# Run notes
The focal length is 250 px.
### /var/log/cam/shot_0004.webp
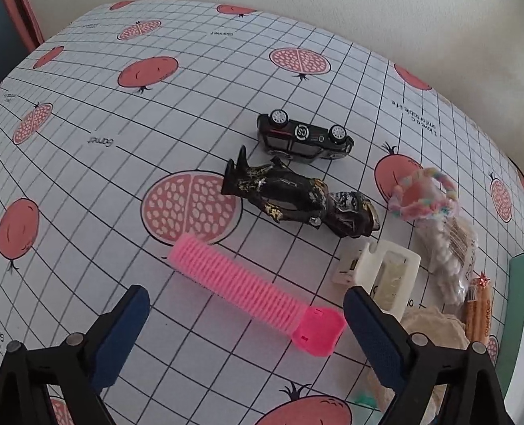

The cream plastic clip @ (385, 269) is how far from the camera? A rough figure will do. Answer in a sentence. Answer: That's 14 centimeters.
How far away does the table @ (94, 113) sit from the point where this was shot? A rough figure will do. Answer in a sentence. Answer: It's roughly 19 centimeters from the lens.
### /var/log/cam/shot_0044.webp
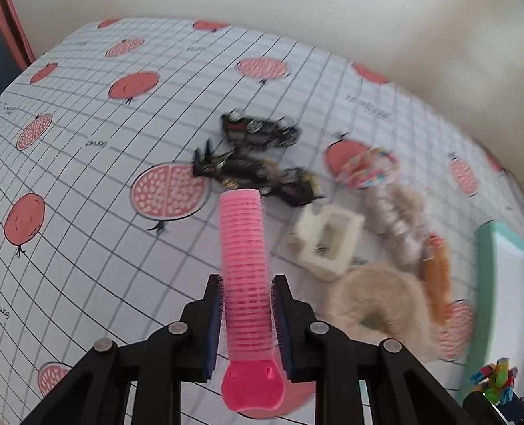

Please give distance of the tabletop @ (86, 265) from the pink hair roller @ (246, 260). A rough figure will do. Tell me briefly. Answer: Roughly 15 centimeters.
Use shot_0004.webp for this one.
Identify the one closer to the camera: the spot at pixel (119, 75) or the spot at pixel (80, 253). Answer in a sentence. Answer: The spot at pixel (80, 253) is closer.
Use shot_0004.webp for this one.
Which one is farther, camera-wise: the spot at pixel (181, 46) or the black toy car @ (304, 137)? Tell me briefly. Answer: Looks like the spot at pixel (181, 46).
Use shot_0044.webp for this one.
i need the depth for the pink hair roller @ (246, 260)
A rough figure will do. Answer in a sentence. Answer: The pink hair roller @ (246, 260) sits about 12 centimeters away.
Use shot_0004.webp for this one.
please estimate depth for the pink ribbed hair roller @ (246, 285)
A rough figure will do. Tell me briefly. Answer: Roughly 13 centimeters from the viewpoint.
